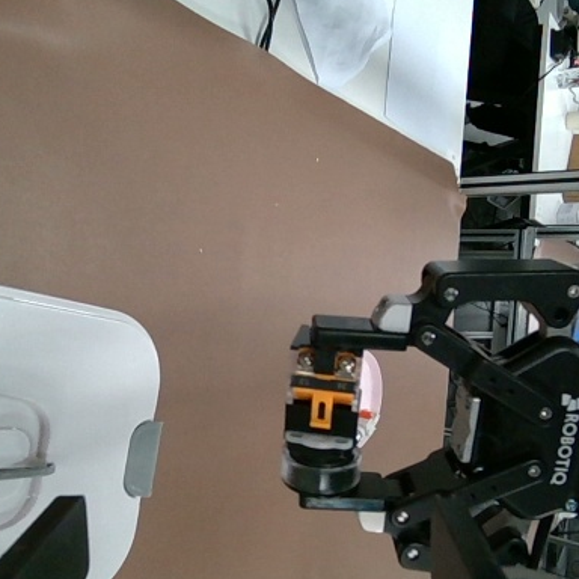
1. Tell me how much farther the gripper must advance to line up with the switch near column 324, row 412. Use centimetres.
about 5.1 centimeters
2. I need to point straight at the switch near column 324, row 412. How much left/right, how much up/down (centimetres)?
2.1 centimeters to the right, 2.0 centimeters up
